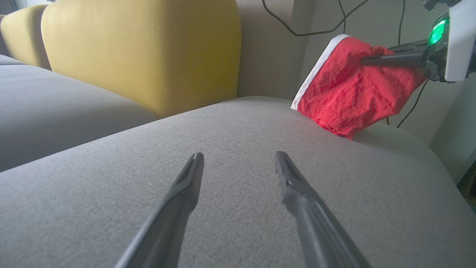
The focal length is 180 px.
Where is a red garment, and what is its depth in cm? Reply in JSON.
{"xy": [349, 96], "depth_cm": 29.9}
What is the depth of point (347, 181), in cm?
20.4
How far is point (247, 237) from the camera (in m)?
0.125
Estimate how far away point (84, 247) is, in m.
0.105
